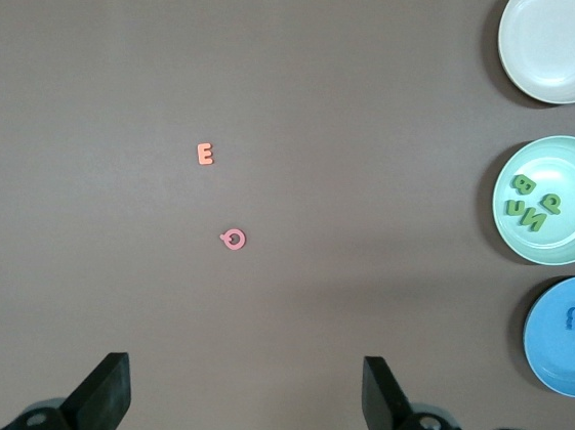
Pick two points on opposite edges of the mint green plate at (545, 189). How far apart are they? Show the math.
True size ≈ 19.4 cm
Edges: (544, 138), (544, 264)
Size in pixels = 264 - 138 = 126 px
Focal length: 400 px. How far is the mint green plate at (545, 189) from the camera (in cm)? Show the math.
Depth = focal length * true size / size in pixels = 400 * 19.4 / 126 = 61.6 cm
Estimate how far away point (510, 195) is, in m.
0.621
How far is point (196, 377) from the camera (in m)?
0.644
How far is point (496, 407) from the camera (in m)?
0.651
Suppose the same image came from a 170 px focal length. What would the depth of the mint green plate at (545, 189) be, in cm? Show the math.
Depth = focal length * true size / size in pixels = 170 * 19.4 / 126 = 26.2 cm
